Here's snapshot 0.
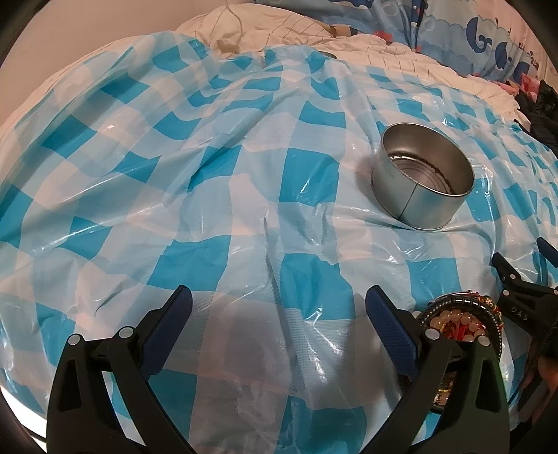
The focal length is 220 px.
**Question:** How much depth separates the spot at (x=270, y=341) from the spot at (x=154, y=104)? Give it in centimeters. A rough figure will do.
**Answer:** 11cm

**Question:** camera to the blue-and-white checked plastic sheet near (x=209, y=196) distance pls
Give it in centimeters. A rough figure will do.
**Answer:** 18cm

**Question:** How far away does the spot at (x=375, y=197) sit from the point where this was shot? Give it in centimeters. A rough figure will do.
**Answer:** 19cm

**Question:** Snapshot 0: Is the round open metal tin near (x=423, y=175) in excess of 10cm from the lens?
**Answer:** yes

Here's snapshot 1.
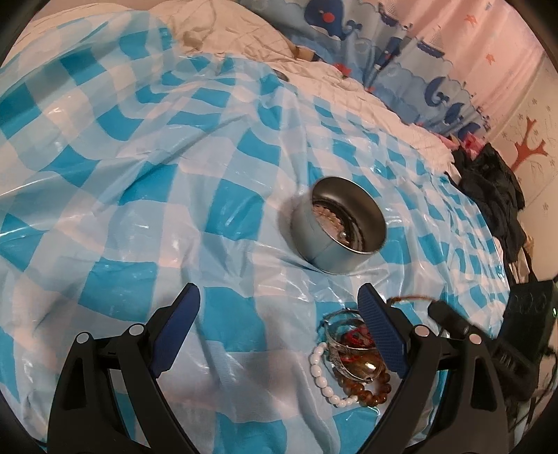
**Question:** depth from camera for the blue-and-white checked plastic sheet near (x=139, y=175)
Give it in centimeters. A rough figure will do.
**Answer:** 17cm

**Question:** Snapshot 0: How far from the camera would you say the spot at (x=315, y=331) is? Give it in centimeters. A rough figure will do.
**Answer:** 11cm

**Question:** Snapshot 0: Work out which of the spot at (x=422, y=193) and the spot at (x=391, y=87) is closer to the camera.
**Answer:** the spot at (x=422, y=193)

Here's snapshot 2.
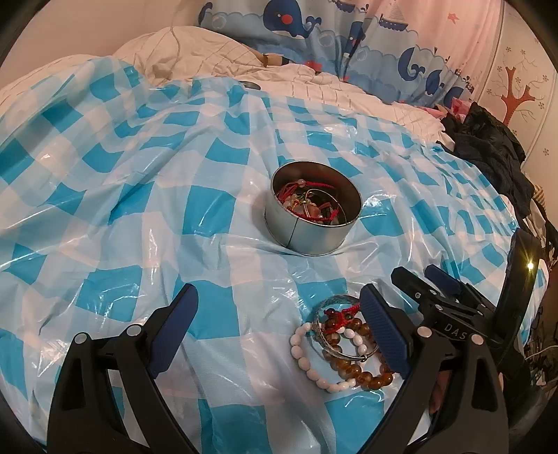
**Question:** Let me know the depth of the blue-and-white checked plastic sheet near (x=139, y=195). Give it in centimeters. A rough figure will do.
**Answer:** 20cm

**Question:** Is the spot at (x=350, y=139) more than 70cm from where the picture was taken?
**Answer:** no

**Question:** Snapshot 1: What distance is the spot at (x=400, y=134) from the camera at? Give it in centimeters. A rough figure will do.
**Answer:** 70cm

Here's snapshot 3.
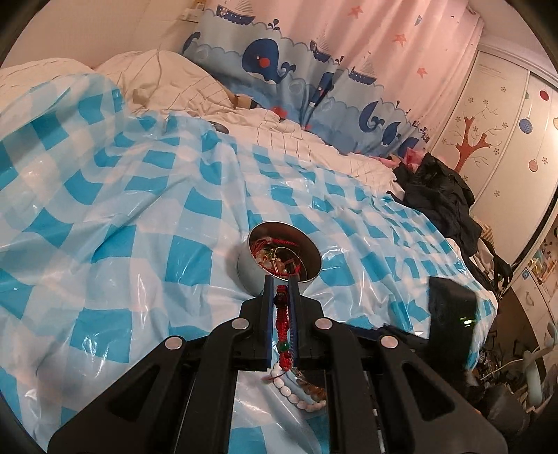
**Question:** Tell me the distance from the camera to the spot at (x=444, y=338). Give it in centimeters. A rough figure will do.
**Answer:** 11cm

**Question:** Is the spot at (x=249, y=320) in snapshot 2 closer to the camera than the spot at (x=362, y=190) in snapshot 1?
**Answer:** yes

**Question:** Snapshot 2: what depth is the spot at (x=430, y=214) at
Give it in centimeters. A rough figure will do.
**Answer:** 28cm

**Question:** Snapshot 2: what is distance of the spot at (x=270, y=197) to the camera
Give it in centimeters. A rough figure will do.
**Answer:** 21cm

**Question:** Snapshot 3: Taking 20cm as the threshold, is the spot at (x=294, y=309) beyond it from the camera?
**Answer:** no

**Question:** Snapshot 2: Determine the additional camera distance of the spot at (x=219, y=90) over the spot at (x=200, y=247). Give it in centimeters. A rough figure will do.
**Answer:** 21cm

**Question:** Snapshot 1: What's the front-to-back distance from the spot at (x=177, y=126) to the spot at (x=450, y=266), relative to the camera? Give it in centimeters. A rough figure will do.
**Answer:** 13cm

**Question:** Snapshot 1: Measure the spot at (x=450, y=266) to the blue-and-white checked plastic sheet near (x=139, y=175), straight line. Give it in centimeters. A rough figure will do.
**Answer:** 52cm

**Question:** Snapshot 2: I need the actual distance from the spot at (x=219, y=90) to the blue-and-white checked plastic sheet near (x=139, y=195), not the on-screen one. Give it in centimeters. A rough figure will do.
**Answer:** 35cm

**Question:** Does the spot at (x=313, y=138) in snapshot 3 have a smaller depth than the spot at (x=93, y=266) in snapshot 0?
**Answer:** no

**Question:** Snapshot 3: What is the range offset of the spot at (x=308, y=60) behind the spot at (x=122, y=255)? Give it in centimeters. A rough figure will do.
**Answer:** 67cm

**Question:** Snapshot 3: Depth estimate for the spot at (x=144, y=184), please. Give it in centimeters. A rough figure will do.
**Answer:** 24cm

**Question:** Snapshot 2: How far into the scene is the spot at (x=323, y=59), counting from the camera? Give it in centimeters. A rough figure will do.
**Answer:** 81cm

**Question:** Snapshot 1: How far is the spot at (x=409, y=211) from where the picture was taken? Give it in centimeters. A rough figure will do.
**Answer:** 33cm

